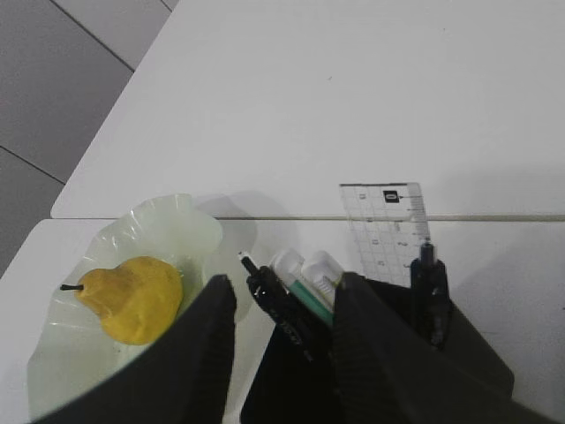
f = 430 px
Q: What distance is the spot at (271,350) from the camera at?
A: From the viewpoint of this photo, the spot at (271,350) is 19.2 cm away.
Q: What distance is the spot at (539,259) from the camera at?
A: From the viewpoint of this photo, the spot at (539,259) is 24.4 cm away.
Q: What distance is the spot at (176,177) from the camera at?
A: From the viewpoint of this photo, the spot at (176,177) is 54.1 cm away.
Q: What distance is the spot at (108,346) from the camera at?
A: From the viewpoint of this photo, the spot at (108,346) is 41.7 cm away.
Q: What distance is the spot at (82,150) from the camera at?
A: From the viewpoint of this photo, the spot at (82,150) is 126.8 cm away.
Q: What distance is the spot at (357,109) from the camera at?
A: From the viewpoint of this photo, the spot at (357,109) is 40.7 cm away.
